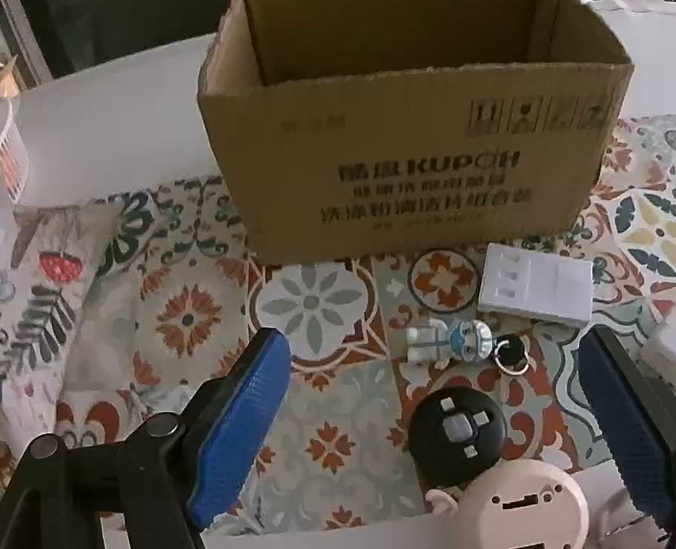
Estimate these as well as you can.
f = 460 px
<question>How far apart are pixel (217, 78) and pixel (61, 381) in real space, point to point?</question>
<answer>23.7 cm</answer>
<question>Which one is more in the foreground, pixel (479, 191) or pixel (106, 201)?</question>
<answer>Pixel (479, 191)</answer>
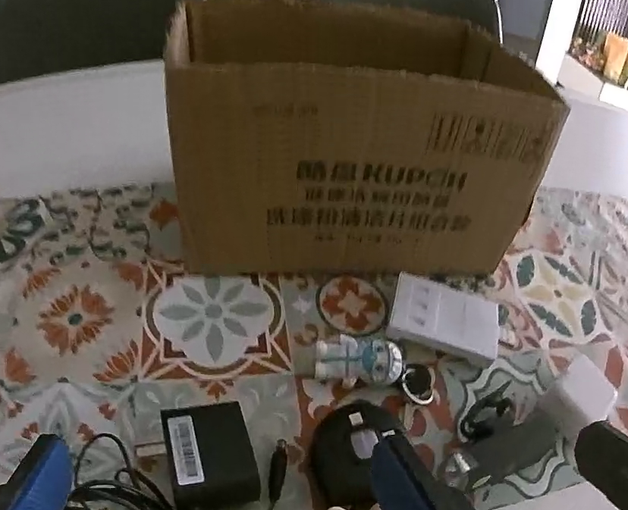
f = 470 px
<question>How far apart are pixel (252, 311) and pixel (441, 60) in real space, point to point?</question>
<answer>25.9 cm</answer>
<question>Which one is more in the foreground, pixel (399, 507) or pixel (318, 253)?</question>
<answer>Pixel (399, 507)</answer>
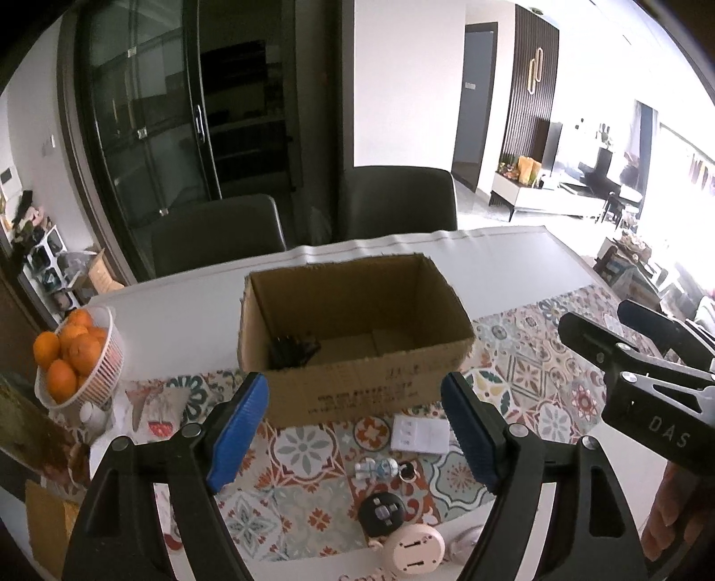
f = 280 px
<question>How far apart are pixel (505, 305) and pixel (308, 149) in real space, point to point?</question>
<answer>136.9 cm</answer>
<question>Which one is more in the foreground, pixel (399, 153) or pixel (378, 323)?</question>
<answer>Pixel (378, 323)</answer>
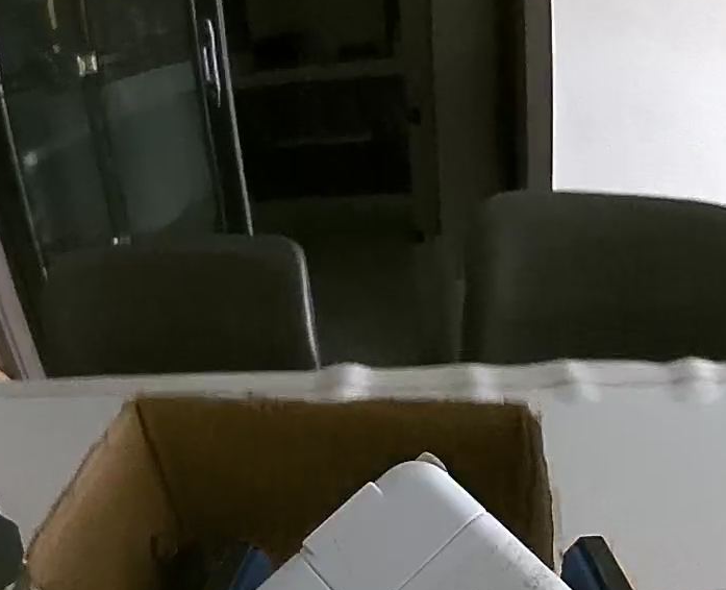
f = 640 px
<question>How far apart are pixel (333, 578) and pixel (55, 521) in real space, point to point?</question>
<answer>23.9 cm</answer>
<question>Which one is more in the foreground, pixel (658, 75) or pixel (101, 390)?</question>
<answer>Pixel (101, 390)</answer>
